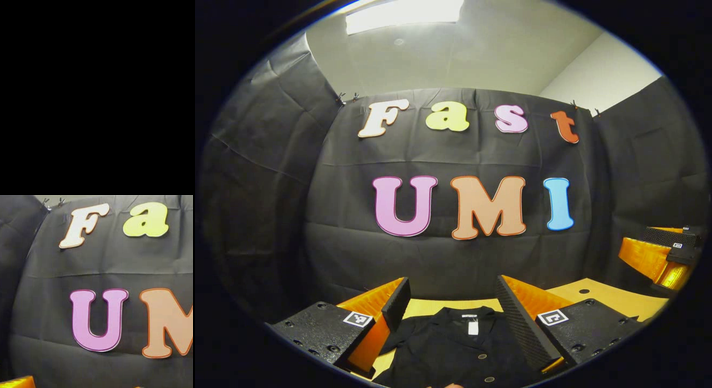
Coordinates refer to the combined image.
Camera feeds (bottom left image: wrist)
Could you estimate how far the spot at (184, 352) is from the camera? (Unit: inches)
roughly 26.3 in
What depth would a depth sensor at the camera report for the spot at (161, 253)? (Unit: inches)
roughly 34.0 in
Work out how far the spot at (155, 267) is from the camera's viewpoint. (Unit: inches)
roughly 33.5 in
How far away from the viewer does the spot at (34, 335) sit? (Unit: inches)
roughly 43.1 in
